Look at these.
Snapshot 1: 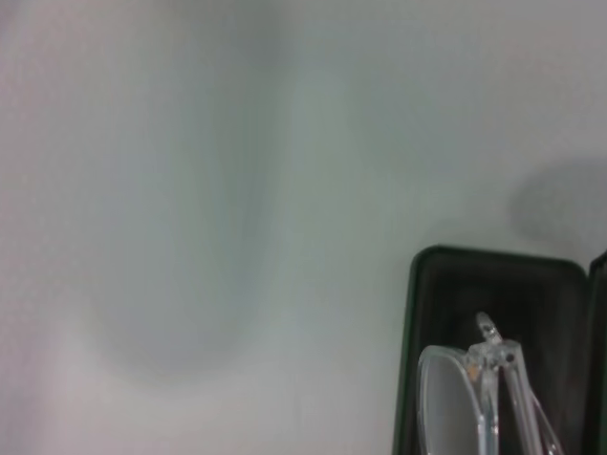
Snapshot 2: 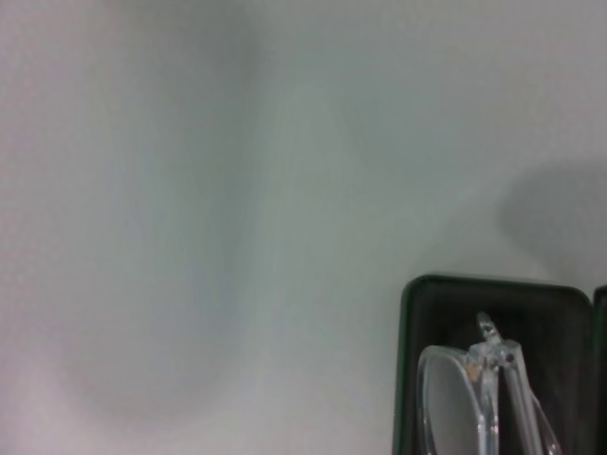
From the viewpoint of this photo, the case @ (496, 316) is 22.7 cm away.
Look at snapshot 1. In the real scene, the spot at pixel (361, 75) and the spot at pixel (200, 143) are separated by 7.3 cm, point to point.
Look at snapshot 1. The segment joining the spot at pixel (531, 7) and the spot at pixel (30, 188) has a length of 21.9 cm.
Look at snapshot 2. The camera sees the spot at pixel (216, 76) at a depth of 25.1 cm.
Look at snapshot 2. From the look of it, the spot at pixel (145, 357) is 24.0 cm from the camera.
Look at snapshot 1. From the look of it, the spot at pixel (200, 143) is 26.4 cm from the camera.
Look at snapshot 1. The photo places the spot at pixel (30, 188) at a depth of 26.3 cm.
